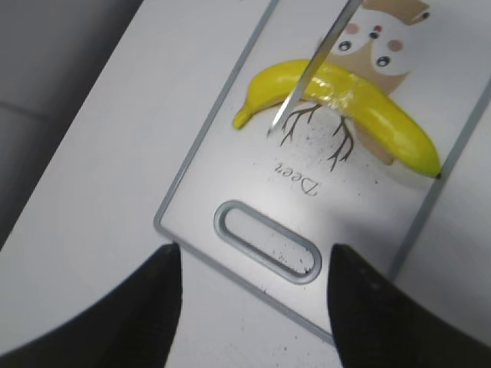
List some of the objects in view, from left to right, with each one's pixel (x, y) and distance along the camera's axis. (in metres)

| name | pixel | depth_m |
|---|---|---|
| yellow banana | [354, 96] | 0.313 |
| white cutting board | [366, 204] | 0.332 |

